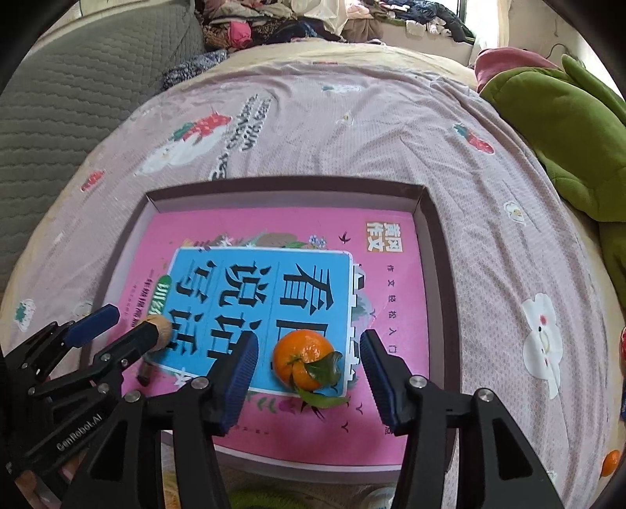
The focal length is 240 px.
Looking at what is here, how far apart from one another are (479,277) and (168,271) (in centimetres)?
28.4

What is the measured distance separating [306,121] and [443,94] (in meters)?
0.337

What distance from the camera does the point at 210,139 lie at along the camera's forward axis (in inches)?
11.69

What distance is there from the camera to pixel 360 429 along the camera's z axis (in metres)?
0.130

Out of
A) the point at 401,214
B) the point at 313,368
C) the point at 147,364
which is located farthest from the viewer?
the point at 401,214

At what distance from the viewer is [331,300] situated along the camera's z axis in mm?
176

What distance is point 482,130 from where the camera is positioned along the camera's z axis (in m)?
0.283

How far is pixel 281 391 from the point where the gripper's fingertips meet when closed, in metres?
0.051

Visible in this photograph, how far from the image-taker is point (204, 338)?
0.167 metres

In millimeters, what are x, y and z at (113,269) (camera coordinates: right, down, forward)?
(-201, -4, 184)

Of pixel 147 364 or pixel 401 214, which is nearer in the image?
pixel 147 364

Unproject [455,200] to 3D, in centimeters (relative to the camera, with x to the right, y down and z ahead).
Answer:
(15.5, -7.9, 21.5)

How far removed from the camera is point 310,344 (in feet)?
0.439

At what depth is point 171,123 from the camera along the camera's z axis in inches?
13.92

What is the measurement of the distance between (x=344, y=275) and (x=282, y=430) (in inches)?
4.81

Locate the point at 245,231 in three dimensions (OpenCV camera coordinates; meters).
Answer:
(-0.059, -0.039, 0.211)

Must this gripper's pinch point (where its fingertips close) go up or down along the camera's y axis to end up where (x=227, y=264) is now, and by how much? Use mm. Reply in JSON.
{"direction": "up", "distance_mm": 44}

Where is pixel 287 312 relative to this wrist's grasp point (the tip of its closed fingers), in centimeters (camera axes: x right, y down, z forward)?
(-1.8, -0.8, 4.5)

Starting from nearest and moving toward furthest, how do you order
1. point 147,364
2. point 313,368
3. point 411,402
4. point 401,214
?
1. point 411,402
2. point 313,368
3. point 147,364
4. point 401,214

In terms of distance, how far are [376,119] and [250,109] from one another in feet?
0.698

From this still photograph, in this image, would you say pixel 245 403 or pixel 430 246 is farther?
pixel 430 246

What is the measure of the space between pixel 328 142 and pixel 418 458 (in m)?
0.310

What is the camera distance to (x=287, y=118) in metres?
0.305

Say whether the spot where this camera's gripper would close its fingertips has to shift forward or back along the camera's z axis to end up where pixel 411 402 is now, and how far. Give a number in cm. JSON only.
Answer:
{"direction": "back", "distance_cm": 6.6}

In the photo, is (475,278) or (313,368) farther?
(475,278)

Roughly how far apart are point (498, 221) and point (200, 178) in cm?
35.1

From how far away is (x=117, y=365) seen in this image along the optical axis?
0.098 m
